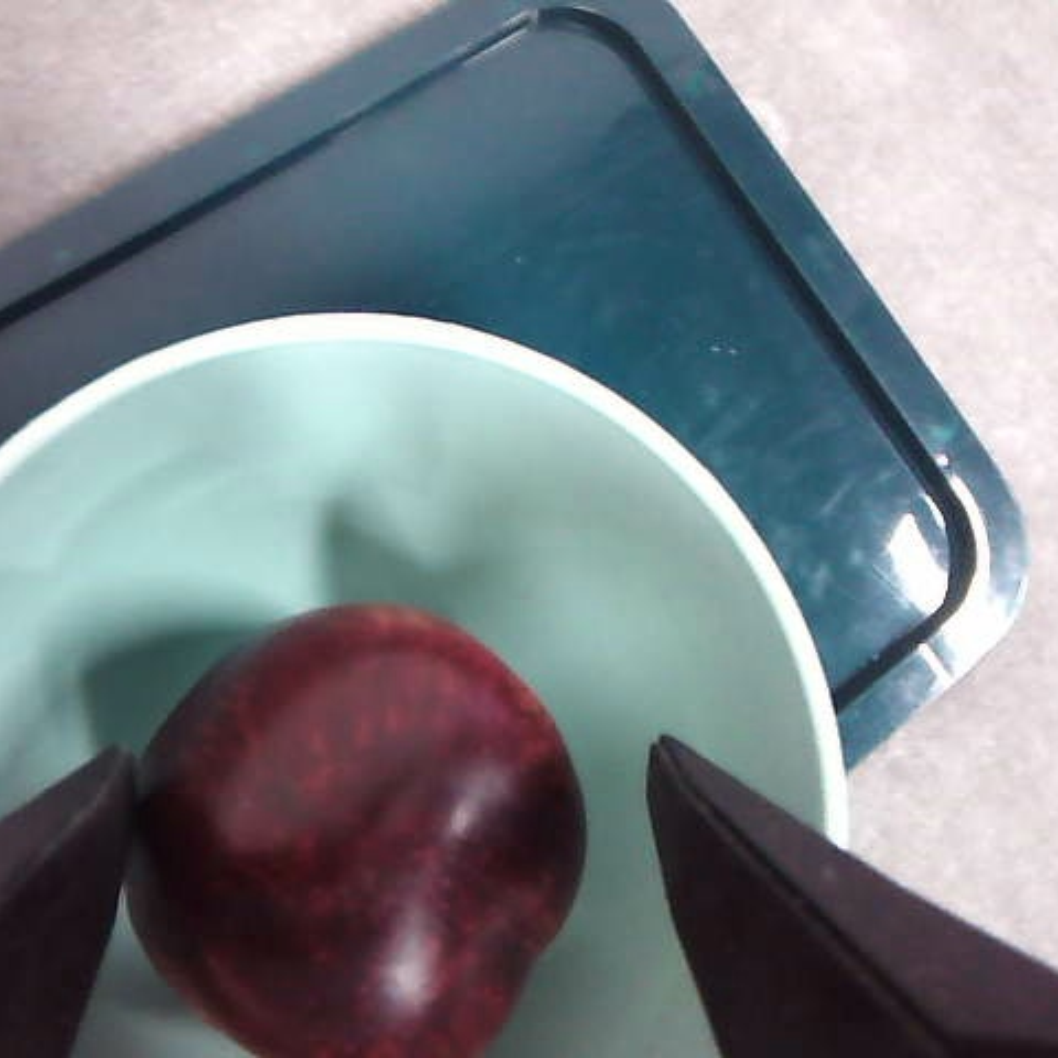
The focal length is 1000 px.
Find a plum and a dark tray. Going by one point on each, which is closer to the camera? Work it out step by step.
Plum: at (358, 829), depth ≈ 10.4 cm
Dark tray: at (735, 241), depth ≈ 20.5 cm
Depths: 10.4 < 20.5
Closer to the camera: plum
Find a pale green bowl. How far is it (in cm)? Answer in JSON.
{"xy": [620, 510], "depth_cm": 14.4}
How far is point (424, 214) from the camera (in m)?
0.194
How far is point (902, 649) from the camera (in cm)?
19.6
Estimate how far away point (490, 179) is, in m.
0.198
